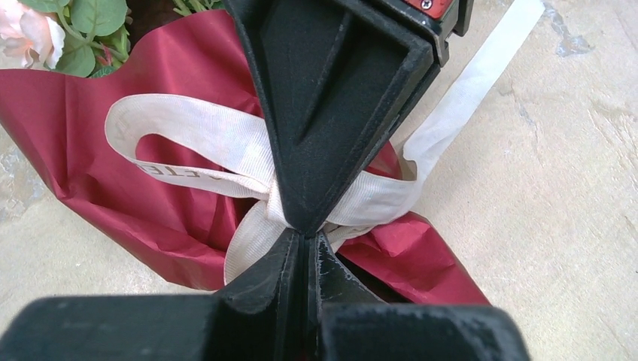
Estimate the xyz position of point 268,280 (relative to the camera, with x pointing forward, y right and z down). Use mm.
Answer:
(85, -14, 26)

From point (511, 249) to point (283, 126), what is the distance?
18.7cm

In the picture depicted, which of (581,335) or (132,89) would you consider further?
(581,335)

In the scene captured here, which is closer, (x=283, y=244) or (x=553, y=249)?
(x=283, y=244)

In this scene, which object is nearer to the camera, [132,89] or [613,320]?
[132,89]

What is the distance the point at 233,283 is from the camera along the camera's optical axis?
8.2 cm

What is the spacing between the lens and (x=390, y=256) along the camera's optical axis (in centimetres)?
16.1

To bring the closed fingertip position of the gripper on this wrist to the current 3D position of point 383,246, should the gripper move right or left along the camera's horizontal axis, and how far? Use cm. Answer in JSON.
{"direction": "right", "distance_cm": 3.7}

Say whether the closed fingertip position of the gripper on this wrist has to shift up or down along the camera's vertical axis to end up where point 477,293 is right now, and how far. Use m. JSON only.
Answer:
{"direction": "down", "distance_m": 0.026}

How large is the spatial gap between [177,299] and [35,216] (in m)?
0.238

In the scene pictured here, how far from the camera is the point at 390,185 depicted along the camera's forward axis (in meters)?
0.137

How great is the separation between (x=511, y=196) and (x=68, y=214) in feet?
0.961

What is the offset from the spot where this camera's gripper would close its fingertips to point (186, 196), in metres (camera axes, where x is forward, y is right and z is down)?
(0.022, -0.065, -0.017)

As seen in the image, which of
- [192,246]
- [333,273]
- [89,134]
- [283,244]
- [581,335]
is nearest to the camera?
[333,273]

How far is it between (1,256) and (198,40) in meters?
0.184

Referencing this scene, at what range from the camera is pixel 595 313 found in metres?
0.203

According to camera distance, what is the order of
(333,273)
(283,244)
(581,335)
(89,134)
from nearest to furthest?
(333,273) < (283,244) < (89,134) < (581,335)

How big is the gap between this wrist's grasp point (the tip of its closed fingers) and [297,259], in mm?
45

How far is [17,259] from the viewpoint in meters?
0.195

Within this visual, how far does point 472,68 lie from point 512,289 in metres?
0.164

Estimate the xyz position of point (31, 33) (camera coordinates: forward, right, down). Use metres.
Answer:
(0.187, -0.170, -0.086)

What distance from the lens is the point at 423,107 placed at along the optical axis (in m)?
0.239

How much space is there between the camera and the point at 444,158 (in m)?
0.229

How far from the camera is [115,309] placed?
0.032m

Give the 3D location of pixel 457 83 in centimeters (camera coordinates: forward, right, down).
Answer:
(24.7, 10.2, -7.5)

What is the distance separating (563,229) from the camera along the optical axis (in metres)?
0.218

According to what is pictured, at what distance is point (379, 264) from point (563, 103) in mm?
208
